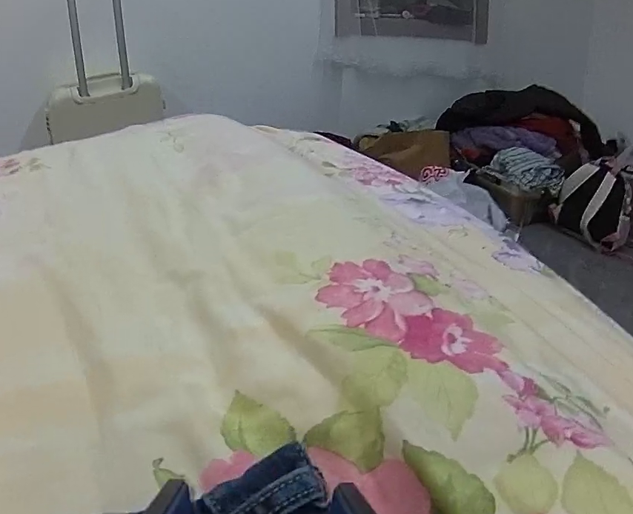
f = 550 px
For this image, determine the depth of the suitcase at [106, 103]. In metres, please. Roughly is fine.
1.58
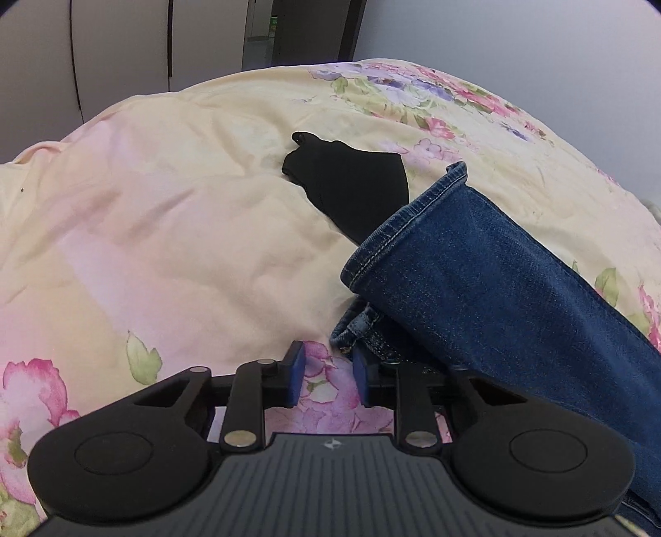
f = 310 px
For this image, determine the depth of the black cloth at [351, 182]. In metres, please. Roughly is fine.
0.24
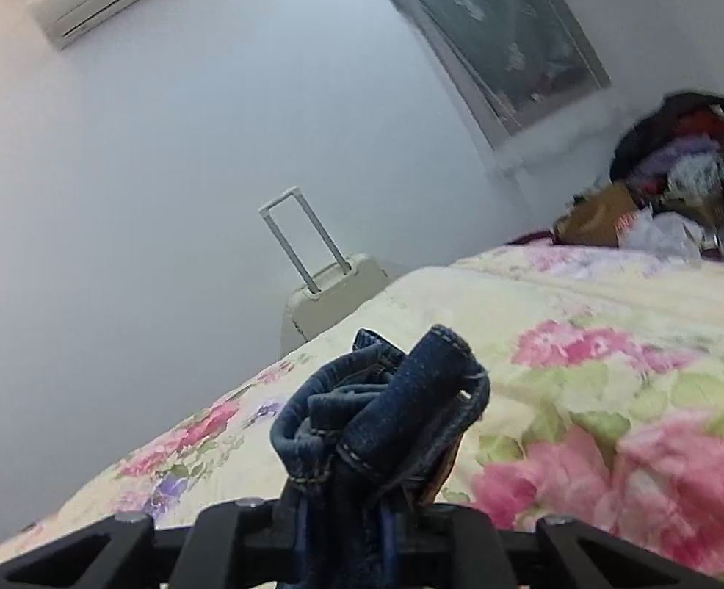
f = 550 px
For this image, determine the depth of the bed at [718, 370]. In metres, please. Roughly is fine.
0.31
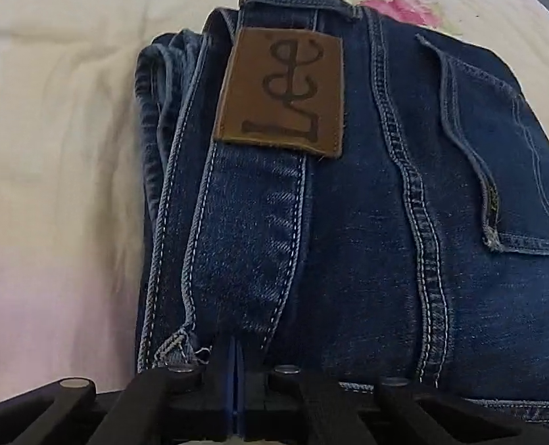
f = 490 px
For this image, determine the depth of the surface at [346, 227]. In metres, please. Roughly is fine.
0.18
